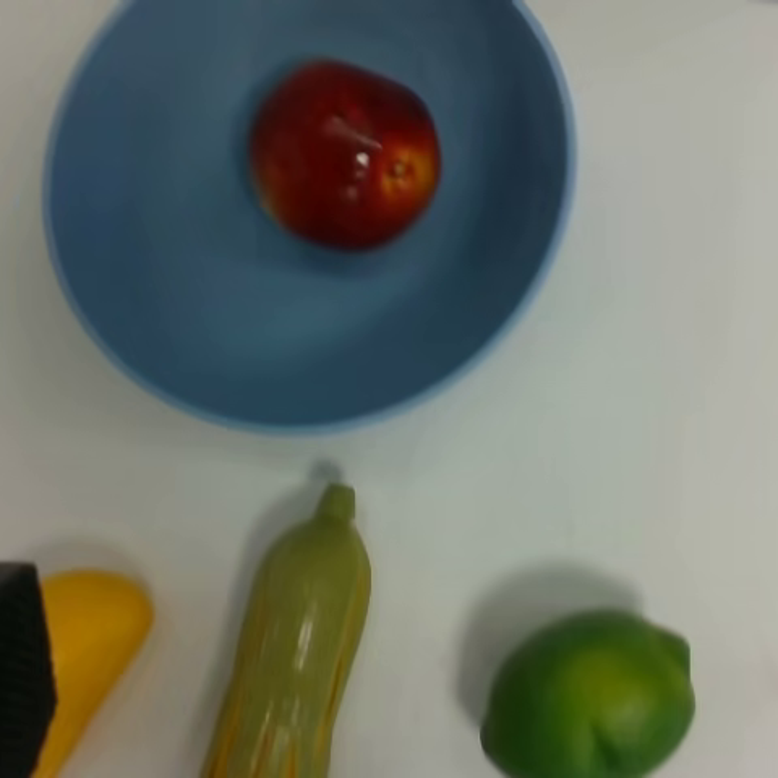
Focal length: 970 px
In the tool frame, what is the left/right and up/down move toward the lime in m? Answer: right by 0.053 / down by 0.158
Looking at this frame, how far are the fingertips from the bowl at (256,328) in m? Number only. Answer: 0.328
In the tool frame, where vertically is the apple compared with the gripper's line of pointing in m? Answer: up by 0.016
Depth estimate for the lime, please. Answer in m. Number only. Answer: 0.347
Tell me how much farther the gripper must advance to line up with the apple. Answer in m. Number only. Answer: 0.282
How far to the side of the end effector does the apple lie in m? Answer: left by 0.036
